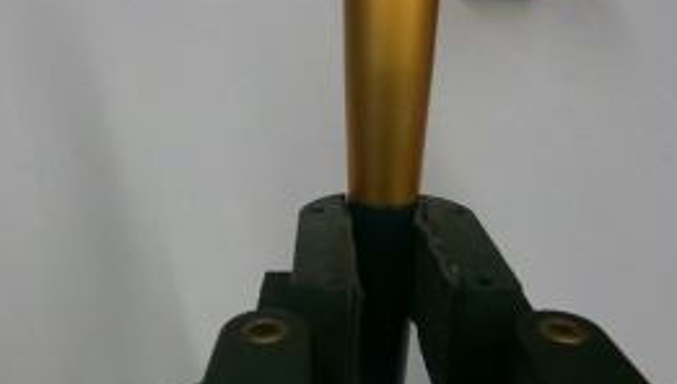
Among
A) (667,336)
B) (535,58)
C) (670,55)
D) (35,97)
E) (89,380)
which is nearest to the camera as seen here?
(89,380)

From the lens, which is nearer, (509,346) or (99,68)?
(509,346)

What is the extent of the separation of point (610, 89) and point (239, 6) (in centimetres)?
17.4

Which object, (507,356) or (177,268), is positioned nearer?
(507,356)

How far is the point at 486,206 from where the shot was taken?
0.748 ft

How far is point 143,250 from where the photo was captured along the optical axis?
19.2 centimetres

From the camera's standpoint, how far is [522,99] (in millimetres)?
253

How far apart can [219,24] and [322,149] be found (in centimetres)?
6.8

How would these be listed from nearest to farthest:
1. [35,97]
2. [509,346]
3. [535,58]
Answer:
[509,346], [35,97], [535,58]

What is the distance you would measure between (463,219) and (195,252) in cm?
13.0

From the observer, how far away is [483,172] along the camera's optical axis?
0.234 metres

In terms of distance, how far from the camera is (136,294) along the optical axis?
0.186m

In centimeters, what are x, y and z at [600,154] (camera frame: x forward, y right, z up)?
(25.1, 11.6, 1.7)

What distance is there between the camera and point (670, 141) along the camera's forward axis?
0.263 metres

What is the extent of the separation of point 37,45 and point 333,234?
0.184m

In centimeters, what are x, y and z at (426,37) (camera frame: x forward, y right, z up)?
(7.6, 1.2, 2.1)

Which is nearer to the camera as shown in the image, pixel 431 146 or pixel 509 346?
pixel 509 346

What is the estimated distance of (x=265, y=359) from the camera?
0.197 ft

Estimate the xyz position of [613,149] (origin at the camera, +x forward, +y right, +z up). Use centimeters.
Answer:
(25.4, 12.3, 1.9)

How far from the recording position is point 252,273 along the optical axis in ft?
0.647

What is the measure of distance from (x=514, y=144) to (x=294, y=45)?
0.102 m

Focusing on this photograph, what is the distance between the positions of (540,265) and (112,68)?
183 mm

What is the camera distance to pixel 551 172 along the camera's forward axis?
24.1 cm
